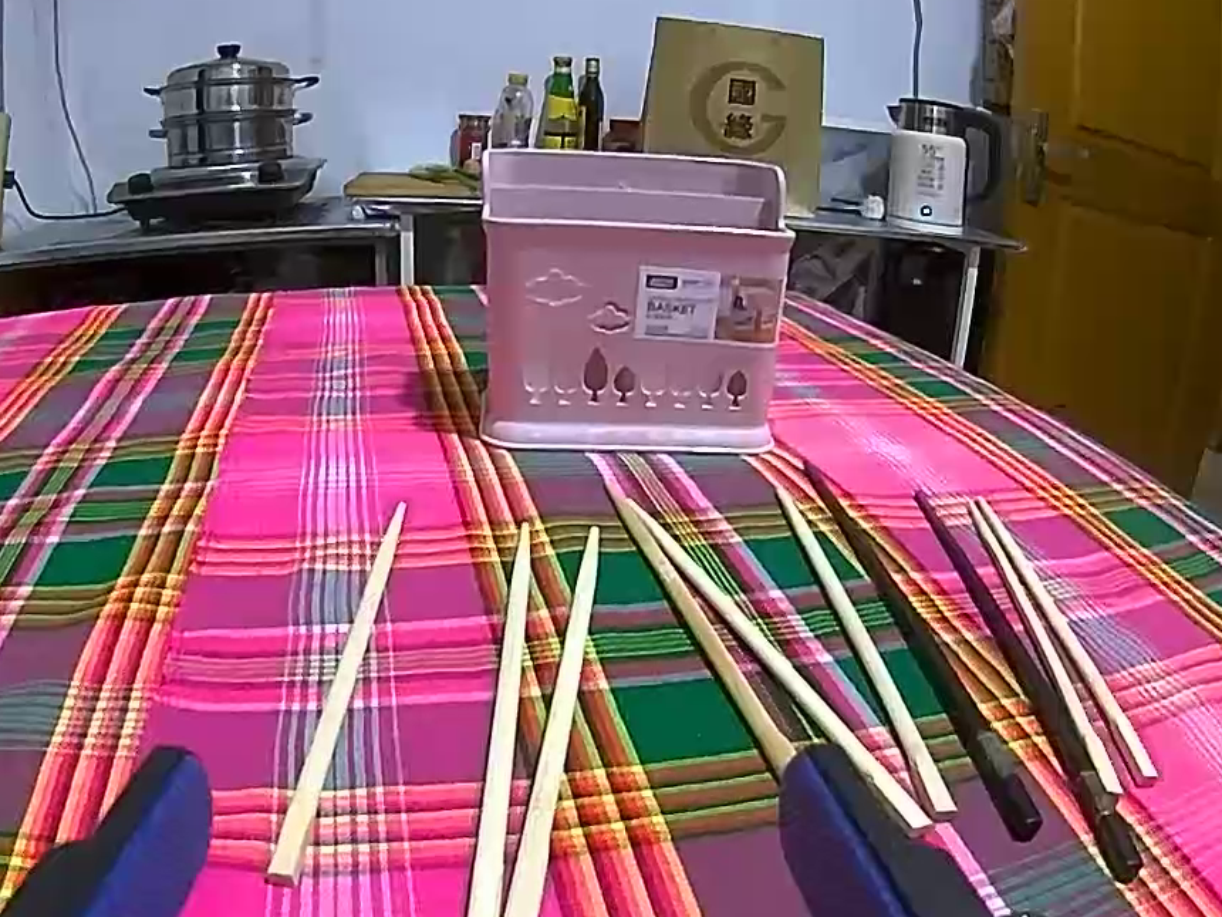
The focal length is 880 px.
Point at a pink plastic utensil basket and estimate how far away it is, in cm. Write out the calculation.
Position in the image: (633, 272)
Edges: (487, 298), (781, 304)
Apparent size = sqrt((781 - 487)^2 + (304 - 298)^2) = 294 px
Actual size ≈ 13.6 cm
Distance from the camera = focal length * actual size / apparent size = 880 * 13.6 / 294 = 40.7 cm
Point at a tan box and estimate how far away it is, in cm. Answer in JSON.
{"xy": [735, 91], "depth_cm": 119.9}
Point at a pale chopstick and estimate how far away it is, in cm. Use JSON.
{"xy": [286, 862], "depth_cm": 18.3}
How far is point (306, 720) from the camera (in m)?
0.23
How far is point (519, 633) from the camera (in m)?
0.27
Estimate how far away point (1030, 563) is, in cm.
31.3
